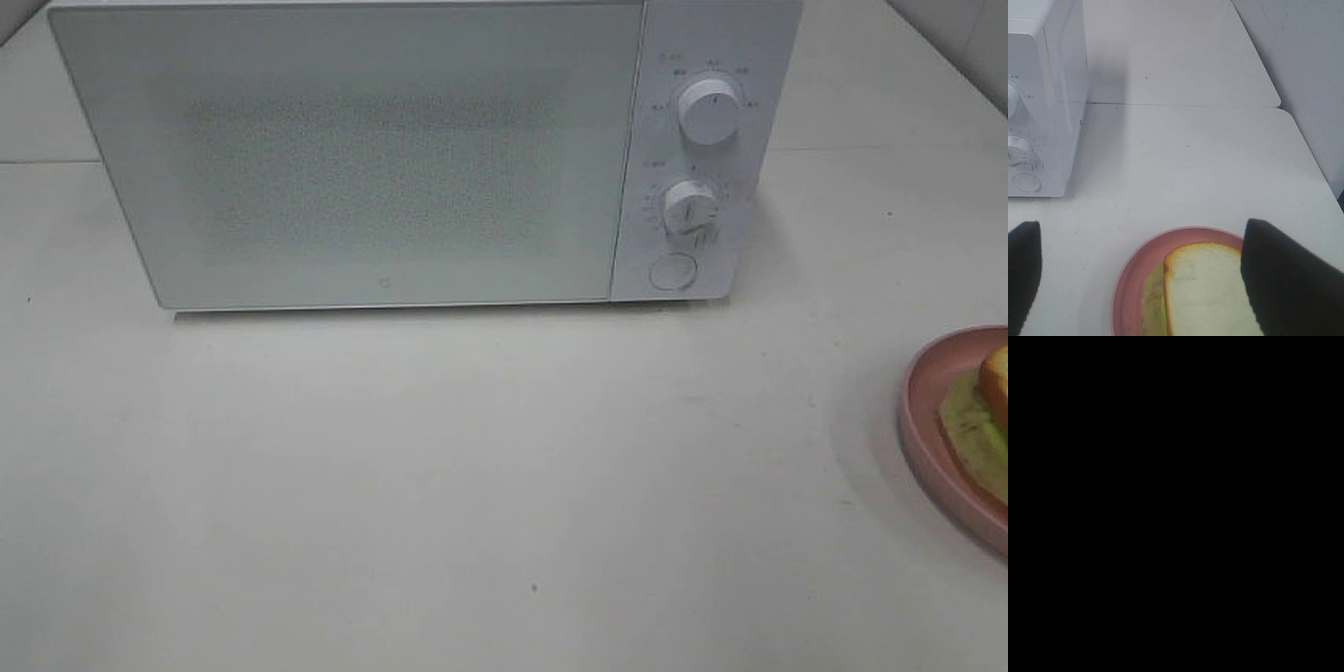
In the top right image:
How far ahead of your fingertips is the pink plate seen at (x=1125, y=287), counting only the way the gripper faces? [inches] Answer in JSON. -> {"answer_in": 8.5}
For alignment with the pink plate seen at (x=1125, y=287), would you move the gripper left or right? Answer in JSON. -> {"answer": "left"}
